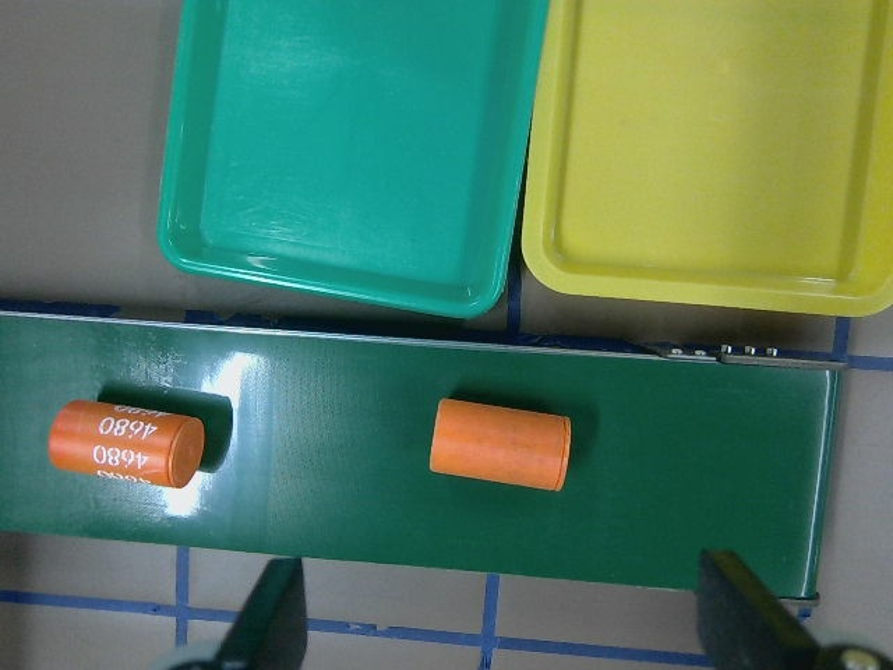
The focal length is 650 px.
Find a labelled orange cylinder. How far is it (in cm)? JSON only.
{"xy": [489, 443], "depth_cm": 39.6}
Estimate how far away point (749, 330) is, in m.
0.471
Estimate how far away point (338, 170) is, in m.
0.472
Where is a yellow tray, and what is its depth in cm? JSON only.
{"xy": [712, 143], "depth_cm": 45.6}
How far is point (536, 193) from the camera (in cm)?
44.3
